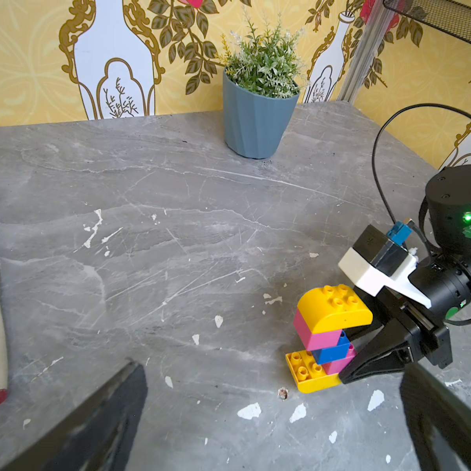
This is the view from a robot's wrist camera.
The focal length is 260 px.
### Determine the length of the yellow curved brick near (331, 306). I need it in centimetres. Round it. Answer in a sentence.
It's 5 centimeters long.

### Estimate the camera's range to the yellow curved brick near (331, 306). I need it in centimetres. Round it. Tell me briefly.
About 21 centimeters from the camera.

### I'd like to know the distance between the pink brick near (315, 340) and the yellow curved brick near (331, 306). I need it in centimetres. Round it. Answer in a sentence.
The distance is about 3 centimeters.

